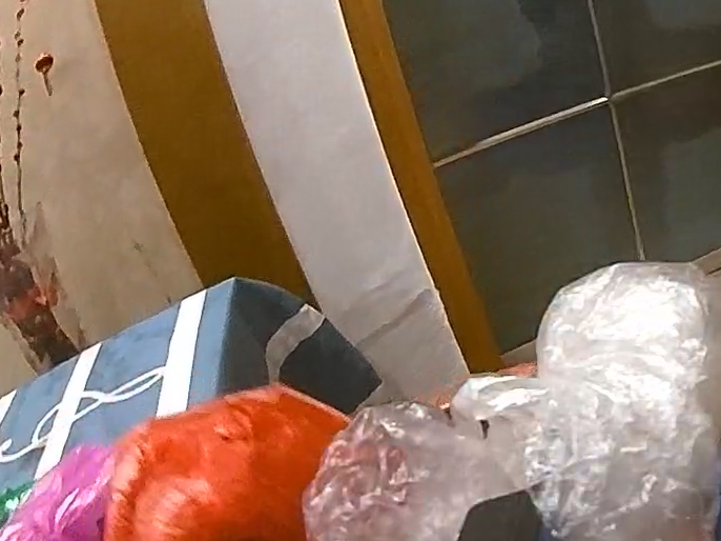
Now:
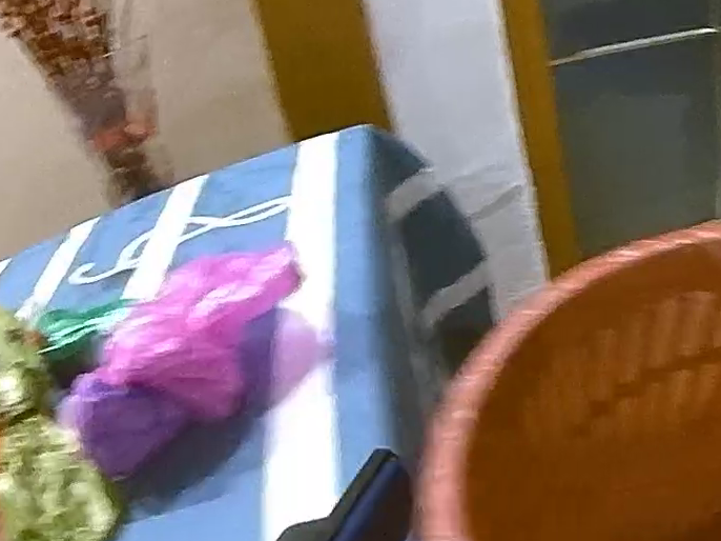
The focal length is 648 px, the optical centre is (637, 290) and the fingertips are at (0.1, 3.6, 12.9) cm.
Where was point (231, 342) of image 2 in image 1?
[86, 540]
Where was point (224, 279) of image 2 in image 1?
[77, 483]
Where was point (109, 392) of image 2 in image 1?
out of view
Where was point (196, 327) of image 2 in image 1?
[57, 530]
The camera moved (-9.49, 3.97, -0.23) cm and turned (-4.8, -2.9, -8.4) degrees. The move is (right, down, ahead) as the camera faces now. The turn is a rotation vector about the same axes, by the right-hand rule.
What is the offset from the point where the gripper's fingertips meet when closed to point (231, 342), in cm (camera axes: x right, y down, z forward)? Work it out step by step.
Same point in image 1: (86, 540)
Lens distortion: too large to triangulate
Estimated depth ≈ 22.8 cm
Right of the camera ≈ -16.7 cm
Down from the camera ≈ 2.1 cm
From the fingertips = (right, down, depth) - fingertips = (-16.7, 2.1, 22.8) - (0.1, 3.6, 12.9) = (-16.8, -1.5, 9.9) cm
Between the fingers? no
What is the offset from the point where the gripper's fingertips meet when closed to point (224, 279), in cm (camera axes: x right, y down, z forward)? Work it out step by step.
Same point in image 1: (77, 483)
Lens distortion: too large to triangulate
Estimated depth ≈ 23.6 cm
Right of the camera ≈ -17.7 cm
Down from the camera ≈ -0.5 cm
From the fingertips = (right, down, depth) - fingertips = (-17.7, -0.5, 23.6) - (0.1, 3.6, 12.9) = (-17.8, -4.1, 10.7) cm
Between the fingers? no
